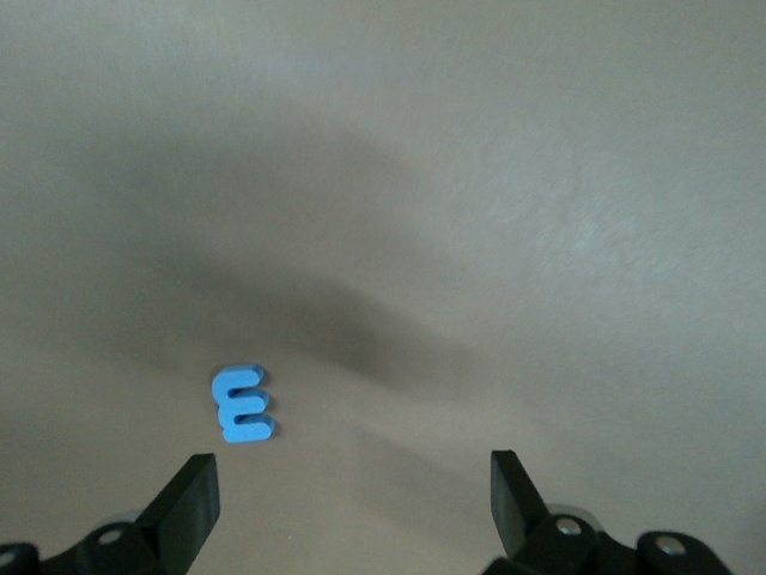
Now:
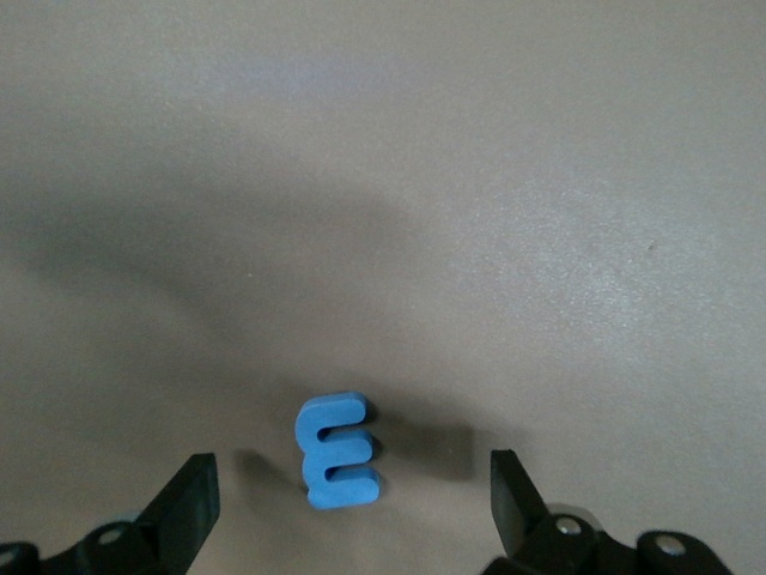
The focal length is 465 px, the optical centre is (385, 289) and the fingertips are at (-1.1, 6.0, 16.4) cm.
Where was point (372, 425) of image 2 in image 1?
[266, 385]
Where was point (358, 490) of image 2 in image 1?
[256, 431]
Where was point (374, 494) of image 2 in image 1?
[267, 433]
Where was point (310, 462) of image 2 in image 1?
[223, 412]
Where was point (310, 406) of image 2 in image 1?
[222, 374]
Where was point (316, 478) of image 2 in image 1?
[227, 422]
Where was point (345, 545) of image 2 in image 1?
[248, 469]
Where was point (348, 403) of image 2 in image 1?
[249, 373]
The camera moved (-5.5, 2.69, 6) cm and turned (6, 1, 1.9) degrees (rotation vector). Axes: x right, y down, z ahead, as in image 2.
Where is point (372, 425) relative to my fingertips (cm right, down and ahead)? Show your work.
Match in image 1: (266, 385)
Lens distortion: small
With the camera's turn undone = (266, 385) rotated by (-6, -1, -1.9) degrees = (258, 442)
Parallax in x = 258 - 372 = -114 px
Pixels from centre = 258 - 385 = -127 px
Depth = (focal length * move right - pixels from centre * move ahead) / parallax = (465 * (-5.5) - (-127) * 6) / (-114) = (-2557.5 - (-762)) / (-114) = -1795.5 / (-114) = 15.8 cm
Right of the camera = (x - centre x) * depth / focal length = (372 - 385) * 15.8 / 465 = -0.4 cm
Down from the camera = (y - centre y) * depth / focal length = (425 - 289) * 15.8 / 465 = 4.6 cm
Offset = (right, down, depth) - fingertips = (-0.4, 4.6, 15.8) - (-1.1, 6.0, 16.4) = (0.7, -1.4, -0.6) cm
Is that point where the fingertips would close? maybe
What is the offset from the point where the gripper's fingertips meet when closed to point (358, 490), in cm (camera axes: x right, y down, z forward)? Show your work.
Match in image 1: (256, 431)
Lens distortion: small
With the camera's turn undone = (256, 431) rotated by (-6, -1, -1.9) degrees = (248, 492)
Parallax in x = 248 - 358 = -110 px
Pixels from centre = 248 - 385 = -137 px
Depth = (focal length * move right - pixels from centre * move ahead) / parallax = (465 * (-5.5) - (-137) * 6) / (-110) = (-2557.5 - (-822)) / (-110) = -1735.5 / (-110) = 15.8 cm
Right of the camera = (x - centre x) * depth / focal length = (358 - 385) * 15.8 / 465 = -0.9 cm
Down from the camera = (y - centre y) * depth / focal length = (490 - 289) * 15.8 / 465 = 6.8 cm
Offset = (right, down, depth) - fingertips = (-0.9, 6.8, 15.8) - (-1.1, 6.0, 16.4) = (0.2, 0.8, -0.6) cm
Is that point where the fingertips would close? yes
